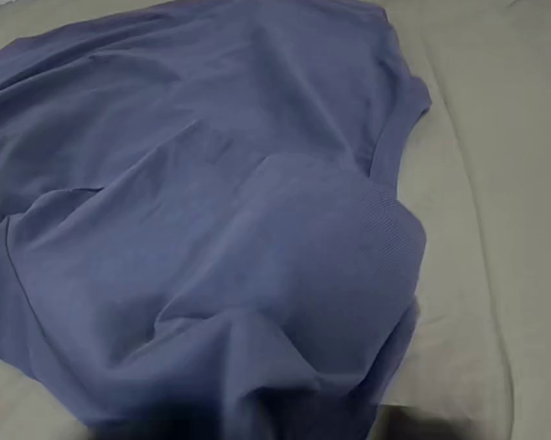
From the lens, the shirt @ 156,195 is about 0.207 metres away.
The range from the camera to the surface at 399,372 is 0.142 metres.
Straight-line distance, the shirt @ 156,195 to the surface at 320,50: 0.195 metres.
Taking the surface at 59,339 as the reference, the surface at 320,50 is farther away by 0.154 metres.
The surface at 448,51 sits 0.338 metres from the camera.
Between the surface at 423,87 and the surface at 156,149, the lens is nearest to the surface at 156,149.
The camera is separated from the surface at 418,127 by 0.252 metres.
